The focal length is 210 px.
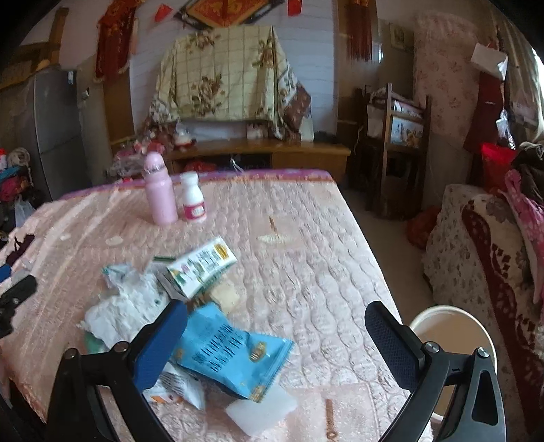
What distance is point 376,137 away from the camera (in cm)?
125.3

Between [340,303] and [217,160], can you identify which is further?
[217,160]

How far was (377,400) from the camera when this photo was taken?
0.147m

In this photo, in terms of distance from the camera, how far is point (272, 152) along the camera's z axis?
140.0 cm

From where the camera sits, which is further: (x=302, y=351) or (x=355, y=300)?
(x=355, y=300)

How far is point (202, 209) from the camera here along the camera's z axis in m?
0.462

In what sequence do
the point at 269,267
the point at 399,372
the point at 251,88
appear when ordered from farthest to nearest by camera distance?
the point at 251,88 > the point at 269,267 > the point at 399,372

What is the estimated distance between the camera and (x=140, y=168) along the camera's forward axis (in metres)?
1.325

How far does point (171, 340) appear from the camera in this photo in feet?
0.264

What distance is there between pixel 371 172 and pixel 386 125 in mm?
356

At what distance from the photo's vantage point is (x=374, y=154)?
4.228 ft

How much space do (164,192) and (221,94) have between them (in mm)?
1269

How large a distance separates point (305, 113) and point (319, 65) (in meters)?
0.453

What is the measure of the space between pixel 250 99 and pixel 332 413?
1.647 m

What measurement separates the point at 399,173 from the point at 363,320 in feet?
4.546

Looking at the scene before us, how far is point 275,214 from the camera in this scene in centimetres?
49.5

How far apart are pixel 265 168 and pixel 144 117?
1195 mm

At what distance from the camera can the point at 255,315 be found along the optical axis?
0.863 ft

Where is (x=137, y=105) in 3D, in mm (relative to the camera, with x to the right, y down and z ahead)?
(-1172, -1045, 1400)

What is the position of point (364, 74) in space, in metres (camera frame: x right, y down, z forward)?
(0.735, -1.200, 1.312)

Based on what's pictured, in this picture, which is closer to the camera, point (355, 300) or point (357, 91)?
point (355, 300)

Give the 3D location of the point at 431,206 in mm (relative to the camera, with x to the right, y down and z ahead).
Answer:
(1079, -120, 1150)

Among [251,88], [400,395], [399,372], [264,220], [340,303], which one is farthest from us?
[251,88]
